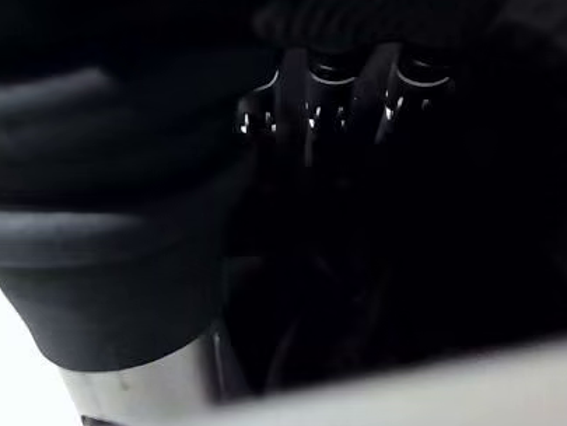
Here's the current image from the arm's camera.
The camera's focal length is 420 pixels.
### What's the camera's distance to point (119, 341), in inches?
3.0

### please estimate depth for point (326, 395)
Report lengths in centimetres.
11.1

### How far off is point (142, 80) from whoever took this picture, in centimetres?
4.6

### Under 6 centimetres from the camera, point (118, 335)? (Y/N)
N.

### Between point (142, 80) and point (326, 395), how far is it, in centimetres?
9.5

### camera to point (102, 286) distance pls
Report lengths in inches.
2.5

